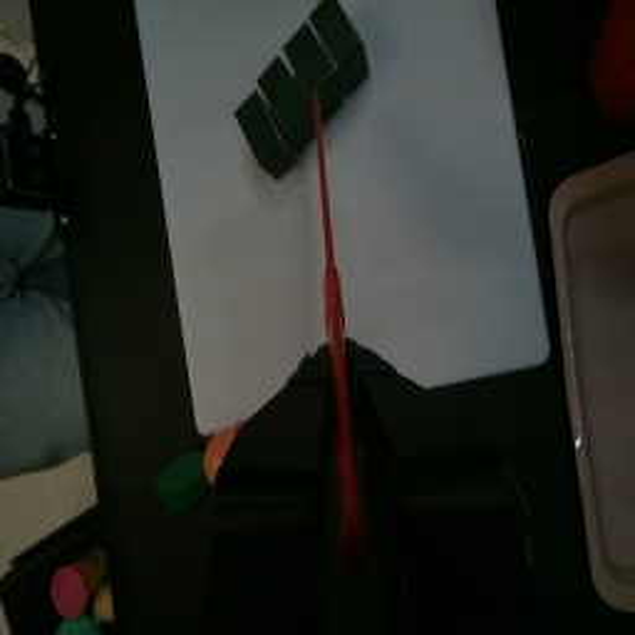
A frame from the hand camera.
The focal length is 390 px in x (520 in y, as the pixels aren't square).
Input: Say how far point <48, 85> is from point <162, 68>. Measure in inches.
Output: Best guess: 4.9 inches.
Input: Say how far point <107, 167> is from point <383, 60>. Measure in inches.
Output: Best guess: 9.7 inches.
Input: Say how far point <85, 378> is from point <492, 234>. Measure in inches.
Output: Best guess: 13.9 inches.
Input: Can you see whether point <85, 378> or point <383, 60> is farther from the camera?
Output: Point <85, 378> is more distant.
Input: distance from camera to point <162, 68>, in inches?
Output: Estimated at 12.9 inches.
Input: Do you think point <492, 234> or point <48, 85> is closer to the camera?
Output: Should be point <492, 234>.
Input: How far back from the lens is point <107, 167>, in inches?
Output: It's roughly 13.5 inches from the lens.
Input: Looking at this photo, what's the depth of point <132, 60>, in inches?
Output: Depth: 13.2 inches.
